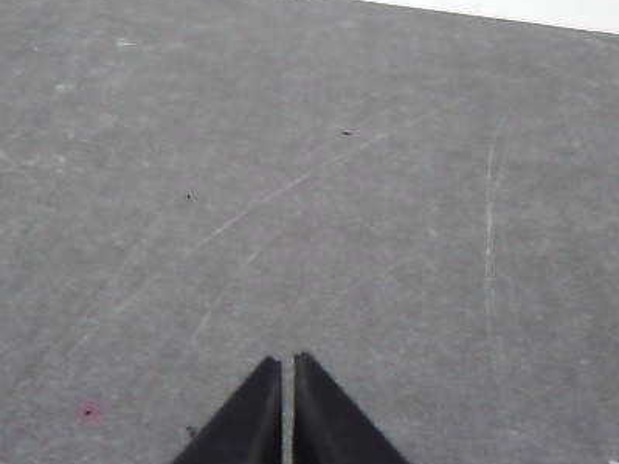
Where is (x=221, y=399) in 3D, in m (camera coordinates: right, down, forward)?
(-0.033, 0.062, 0.262)

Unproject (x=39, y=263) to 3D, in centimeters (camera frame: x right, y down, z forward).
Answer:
(-12.0, 1.4, 31.0)

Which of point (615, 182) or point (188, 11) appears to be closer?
point (615, 182)

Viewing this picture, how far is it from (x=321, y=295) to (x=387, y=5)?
17.86 inches

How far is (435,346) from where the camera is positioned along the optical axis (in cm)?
30.2

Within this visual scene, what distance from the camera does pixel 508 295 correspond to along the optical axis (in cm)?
33.8

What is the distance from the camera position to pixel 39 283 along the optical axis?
0.980 feet

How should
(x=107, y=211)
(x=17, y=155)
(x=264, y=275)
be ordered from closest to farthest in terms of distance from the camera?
(x=264, y=275)
(x=107, y=211)
(x=17, y=155)

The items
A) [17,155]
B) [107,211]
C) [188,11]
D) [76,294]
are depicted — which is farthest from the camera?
[188,11]

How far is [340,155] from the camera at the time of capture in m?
0.429

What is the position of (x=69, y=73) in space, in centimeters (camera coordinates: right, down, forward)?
(-16.4, -10.8, 47.2)

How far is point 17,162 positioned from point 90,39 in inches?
7.36

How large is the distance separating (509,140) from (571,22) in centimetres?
29.1

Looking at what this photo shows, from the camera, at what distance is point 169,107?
0.450 metres

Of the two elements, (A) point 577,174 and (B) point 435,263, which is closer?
(B) point 435,263

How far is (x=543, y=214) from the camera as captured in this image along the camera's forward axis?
1.324 ft

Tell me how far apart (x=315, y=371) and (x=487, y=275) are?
246mm

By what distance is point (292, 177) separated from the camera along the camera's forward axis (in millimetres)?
401

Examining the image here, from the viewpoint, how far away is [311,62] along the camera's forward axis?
0.545 metres

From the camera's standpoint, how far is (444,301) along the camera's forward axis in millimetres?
328

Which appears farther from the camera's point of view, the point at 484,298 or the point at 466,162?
the point at 466,162

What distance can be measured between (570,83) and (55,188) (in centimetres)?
42.4

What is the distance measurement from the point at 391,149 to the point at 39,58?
254mm
